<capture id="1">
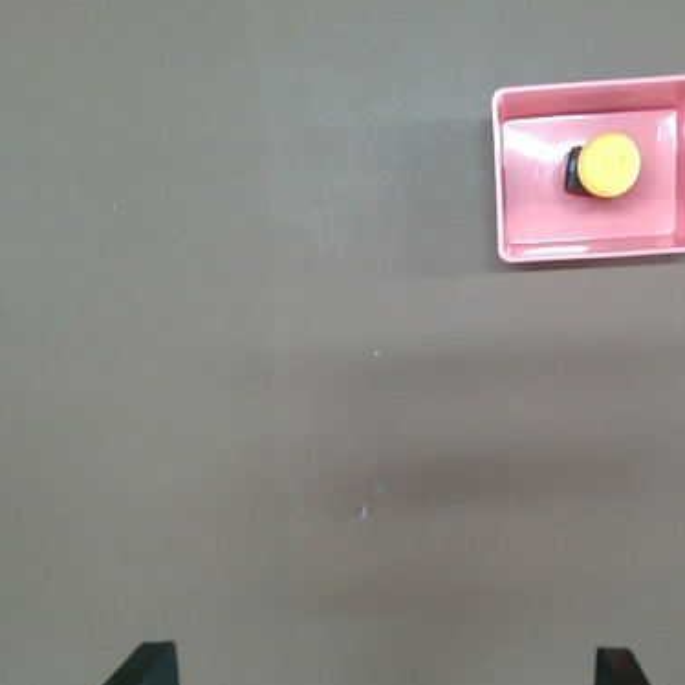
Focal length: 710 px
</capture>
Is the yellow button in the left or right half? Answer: Right
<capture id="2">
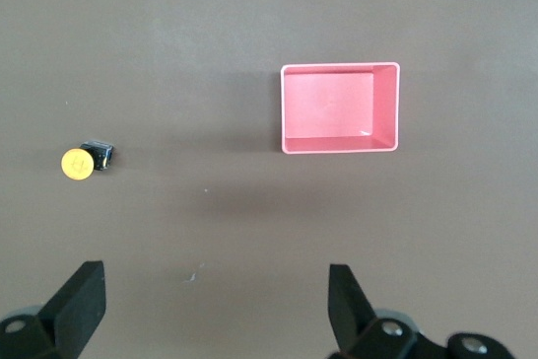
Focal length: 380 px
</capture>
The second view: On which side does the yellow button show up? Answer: Left
